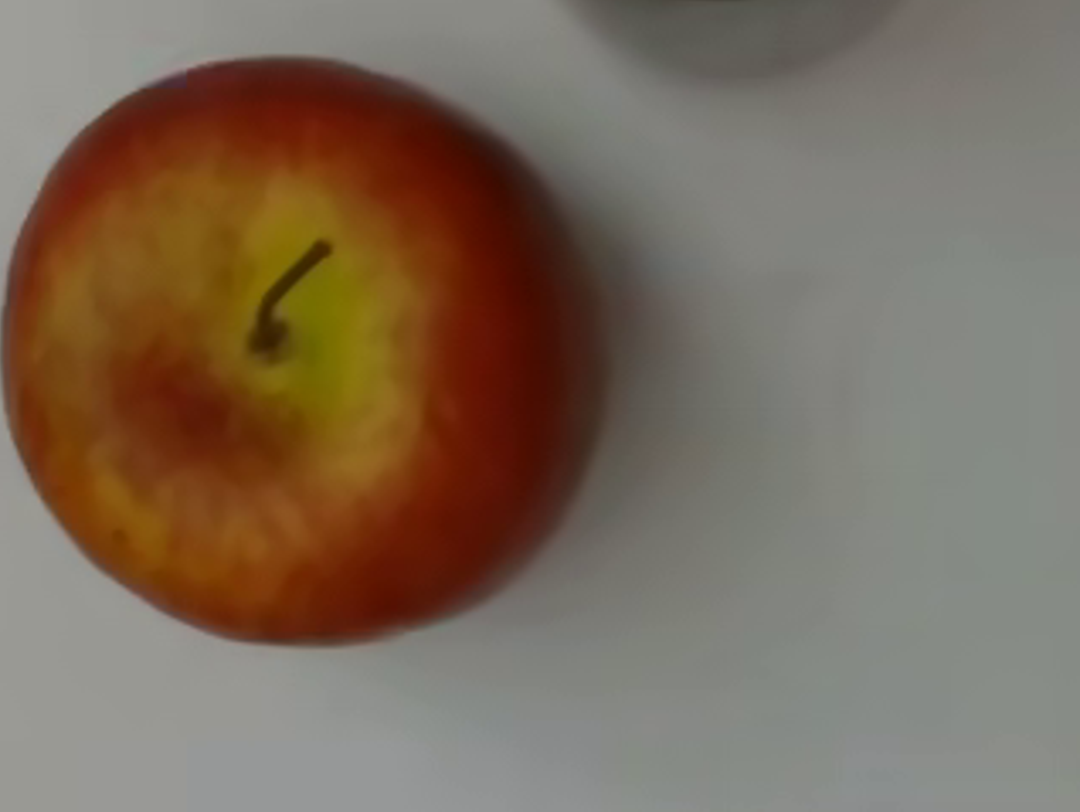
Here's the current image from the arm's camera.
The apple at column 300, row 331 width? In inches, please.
3.0 inches.
